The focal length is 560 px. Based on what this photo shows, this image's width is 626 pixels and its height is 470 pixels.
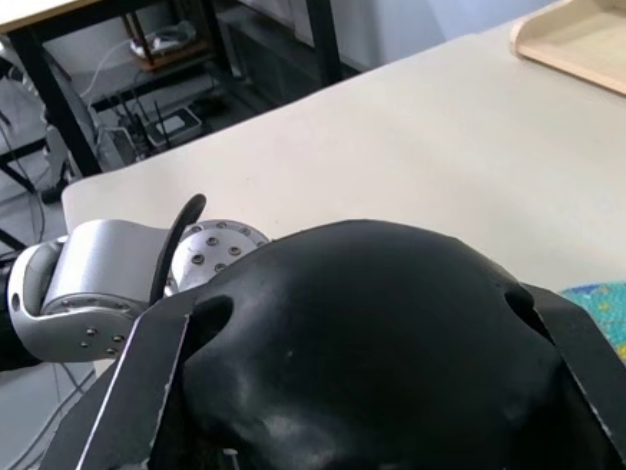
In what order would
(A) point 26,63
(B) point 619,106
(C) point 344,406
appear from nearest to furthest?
(C) point 344,406 → (B) point 619,106 → (A) point 26,63

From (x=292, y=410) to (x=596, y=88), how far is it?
64.5 cm

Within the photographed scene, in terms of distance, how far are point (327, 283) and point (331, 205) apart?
18.18 inches

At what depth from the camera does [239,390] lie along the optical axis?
60mm

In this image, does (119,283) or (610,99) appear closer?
(119,283)

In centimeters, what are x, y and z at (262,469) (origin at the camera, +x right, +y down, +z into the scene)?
(-0.5, 2.5, 5.8)

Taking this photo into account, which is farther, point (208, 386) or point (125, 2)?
point (125, 2)

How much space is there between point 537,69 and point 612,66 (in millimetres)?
79

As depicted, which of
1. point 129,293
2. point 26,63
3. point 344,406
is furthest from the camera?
point 26,63

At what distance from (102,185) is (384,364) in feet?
2.09

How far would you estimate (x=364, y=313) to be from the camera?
0.210ft

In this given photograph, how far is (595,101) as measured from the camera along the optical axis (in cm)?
58.2

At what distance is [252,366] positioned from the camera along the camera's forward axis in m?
0.06

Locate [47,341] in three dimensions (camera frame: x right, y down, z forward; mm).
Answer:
(-133, 53, 269)

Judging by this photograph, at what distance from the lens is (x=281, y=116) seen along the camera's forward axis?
2.271ft

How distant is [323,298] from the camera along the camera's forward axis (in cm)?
6.5

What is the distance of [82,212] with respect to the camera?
0.60 m

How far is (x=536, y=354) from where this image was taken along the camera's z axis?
0.216ft

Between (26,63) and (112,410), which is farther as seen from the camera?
(26,63)

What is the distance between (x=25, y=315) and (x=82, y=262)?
0.132ft

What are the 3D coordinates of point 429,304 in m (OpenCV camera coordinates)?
(0.014, 0.008, 0.066)

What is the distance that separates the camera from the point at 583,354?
0.07m

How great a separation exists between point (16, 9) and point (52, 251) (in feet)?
3.64
